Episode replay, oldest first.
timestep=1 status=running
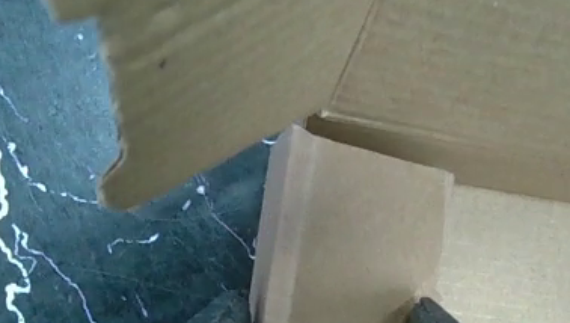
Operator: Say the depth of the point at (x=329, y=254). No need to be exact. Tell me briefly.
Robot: 131mm.
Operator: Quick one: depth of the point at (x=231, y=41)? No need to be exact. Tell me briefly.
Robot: Its depth is about 78mm.
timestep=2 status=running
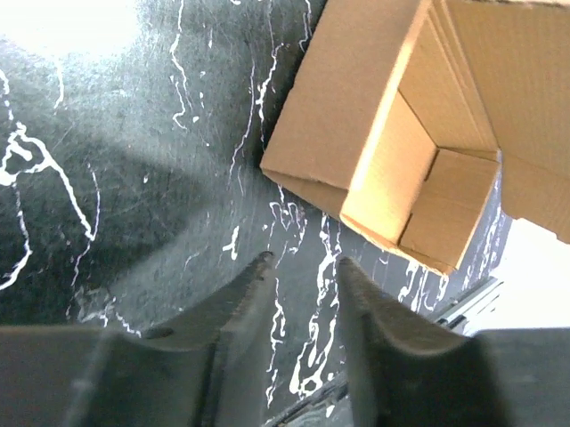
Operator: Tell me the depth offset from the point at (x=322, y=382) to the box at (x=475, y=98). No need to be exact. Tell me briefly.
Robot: Just about -80mm.
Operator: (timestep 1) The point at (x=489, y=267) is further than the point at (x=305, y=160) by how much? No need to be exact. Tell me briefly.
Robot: Close to 53mm.
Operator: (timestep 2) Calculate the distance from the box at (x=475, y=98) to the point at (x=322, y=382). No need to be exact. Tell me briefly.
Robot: ~222mm
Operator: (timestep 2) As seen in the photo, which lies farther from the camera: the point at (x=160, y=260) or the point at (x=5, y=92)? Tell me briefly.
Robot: Probably the point at (x=160, y=260).
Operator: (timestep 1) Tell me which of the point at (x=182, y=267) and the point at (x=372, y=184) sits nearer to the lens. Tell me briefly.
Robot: Closer: the point at (x=372, y=184)
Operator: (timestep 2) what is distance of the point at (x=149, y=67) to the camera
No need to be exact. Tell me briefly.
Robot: Depth: 132mm.
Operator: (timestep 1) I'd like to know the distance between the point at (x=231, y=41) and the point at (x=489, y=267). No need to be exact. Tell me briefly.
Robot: I'd say 129mm.
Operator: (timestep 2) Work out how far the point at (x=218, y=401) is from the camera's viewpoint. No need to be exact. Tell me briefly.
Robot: The depth is 56mm.
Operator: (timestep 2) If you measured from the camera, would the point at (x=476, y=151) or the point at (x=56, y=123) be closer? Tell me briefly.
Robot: The point at (x=56, y=123).
